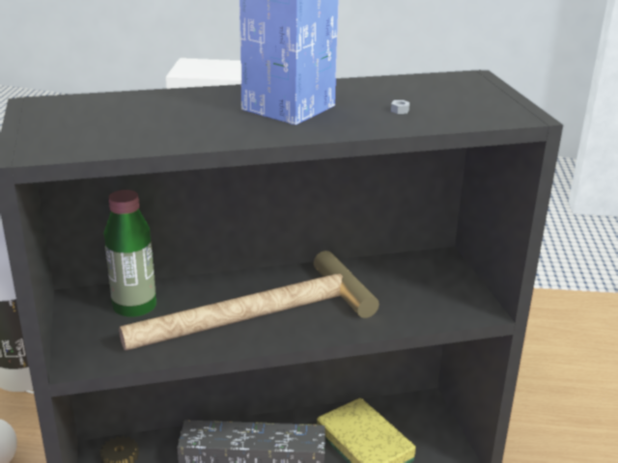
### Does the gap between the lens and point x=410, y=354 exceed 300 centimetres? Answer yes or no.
no

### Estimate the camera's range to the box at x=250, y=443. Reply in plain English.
100.6 centimetres from the camera.

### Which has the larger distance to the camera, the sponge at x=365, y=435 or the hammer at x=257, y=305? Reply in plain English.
Looks like the sponge.

